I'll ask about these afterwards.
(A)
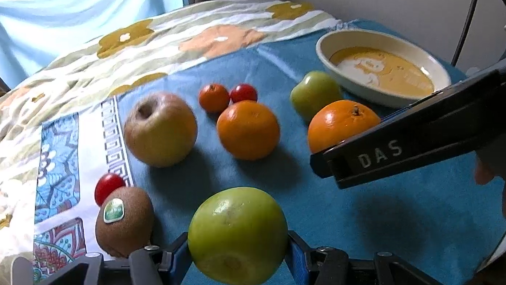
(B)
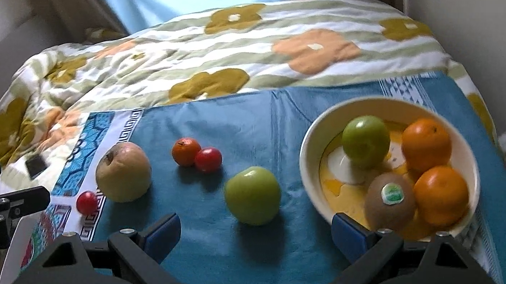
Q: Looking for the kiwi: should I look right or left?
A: right
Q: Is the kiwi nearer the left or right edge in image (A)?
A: left
